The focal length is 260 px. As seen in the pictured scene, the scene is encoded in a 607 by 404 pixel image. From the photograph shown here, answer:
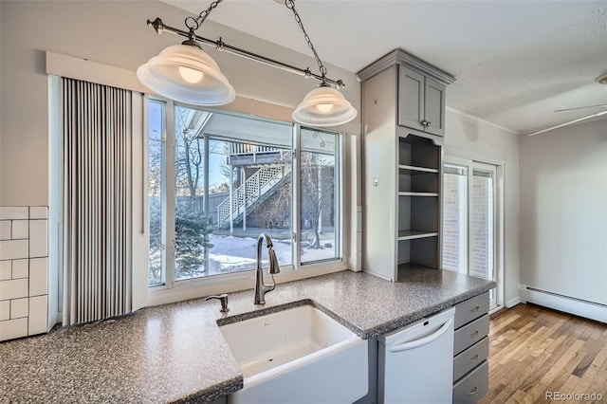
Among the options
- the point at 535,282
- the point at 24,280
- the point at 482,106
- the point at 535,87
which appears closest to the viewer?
the point at 24,280

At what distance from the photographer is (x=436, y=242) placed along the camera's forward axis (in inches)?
85.1

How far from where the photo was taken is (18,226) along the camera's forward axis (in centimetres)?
107

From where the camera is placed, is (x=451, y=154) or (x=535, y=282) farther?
(x=535, y=282)

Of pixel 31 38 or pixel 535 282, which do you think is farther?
pixel 535 282

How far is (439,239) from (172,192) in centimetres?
202

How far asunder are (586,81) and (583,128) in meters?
1.52

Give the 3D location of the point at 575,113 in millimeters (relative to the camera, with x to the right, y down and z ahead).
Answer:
(3026, -988, 2875)

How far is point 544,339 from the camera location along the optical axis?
2.79 m

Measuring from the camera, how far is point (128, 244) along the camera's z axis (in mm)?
1278

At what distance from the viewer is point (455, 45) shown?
1.68 metres

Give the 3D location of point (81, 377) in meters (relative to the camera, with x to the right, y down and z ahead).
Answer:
(-0.73, 0.57, 0.84)

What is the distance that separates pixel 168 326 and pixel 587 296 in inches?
182

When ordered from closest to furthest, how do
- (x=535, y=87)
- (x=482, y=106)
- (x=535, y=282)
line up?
(x=535, y=87) < (x=482, y=106) < (x=535, y=282)

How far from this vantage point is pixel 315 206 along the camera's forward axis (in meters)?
2.03

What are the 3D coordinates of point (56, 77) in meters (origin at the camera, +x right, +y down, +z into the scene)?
(-1.11, -0.56, 1.16)

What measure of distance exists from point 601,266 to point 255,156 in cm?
423

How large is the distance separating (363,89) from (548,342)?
3249mm

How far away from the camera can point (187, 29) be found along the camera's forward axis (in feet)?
4.75

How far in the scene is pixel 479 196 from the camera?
3219mm

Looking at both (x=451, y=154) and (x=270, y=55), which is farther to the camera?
(x=451, y=154)

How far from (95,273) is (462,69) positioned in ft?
8.83

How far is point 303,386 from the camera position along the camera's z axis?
101cm
